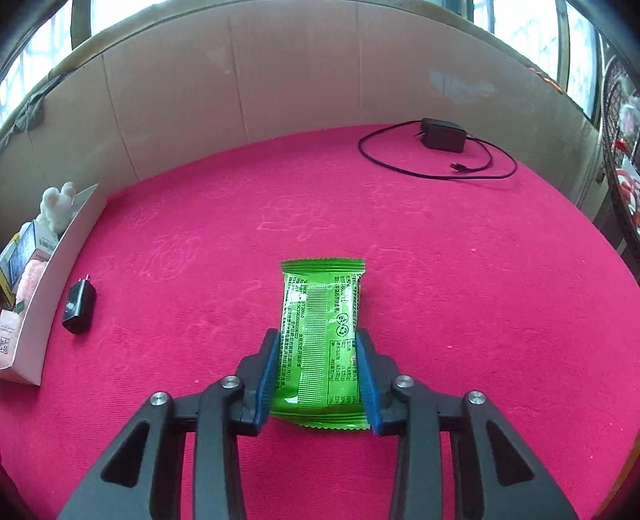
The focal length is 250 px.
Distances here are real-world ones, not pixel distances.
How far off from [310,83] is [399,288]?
34.5 centimetres

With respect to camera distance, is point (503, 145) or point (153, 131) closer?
point (153, 131)

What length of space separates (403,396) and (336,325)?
0.053 m

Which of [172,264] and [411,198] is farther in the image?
[411,198]

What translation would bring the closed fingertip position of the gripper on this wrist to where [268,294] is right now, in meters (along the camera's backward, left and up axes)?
(-0.029, 0.033, 0.022)

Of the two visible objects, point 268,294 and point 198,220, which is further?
point 198,220

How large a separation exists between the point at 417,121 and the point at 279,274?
0.437m

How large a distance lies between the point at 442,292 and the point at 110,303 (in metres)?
0.264

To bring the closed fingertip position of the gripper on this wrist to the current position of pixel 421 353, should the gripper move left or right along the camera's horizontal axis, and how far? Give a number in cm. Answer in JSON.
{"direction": "right", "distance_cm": 5.7}

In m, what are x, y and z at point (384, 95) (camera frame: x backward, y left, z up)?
(-0.346, -0.119, 0.314)

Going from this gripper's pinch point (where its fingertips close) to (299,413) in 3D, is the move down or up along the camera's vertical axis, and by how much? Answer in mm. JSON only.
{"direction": "down", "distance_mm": 25}

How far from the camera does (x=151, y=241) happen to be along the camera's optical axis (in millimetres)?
205

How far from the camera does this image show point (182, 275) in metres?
0.173

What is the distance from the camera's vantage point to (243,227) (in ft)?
0.670

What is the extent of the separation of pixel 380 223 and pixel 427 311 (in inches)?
3.42

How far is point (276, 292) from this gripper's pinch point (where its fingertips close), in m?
0.046

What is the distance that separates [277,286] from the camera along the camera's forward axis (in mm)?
162

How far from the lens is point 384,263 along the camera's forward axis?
0.556ft

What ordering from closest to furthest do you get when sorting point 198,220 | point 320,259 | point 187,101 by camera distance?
point 320,259 < point 198,220 < point 187,101

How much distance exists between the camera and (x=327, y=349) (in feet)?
0.353

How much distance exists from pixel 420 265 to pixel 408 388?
11.4cm

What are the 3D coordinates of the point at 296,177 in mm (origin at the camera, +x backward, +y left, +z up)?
(-258, 23, 105)

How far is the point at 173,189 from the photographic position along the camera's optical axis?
0.273m

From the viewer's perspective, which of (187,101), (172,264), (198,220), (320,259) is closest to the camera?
(320,259)

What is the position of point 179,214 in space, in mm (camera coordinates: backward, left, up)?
(-231, 149, 62)

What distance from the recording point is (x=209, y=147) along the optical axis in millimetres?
328

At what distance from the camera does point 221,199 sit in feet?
0.783
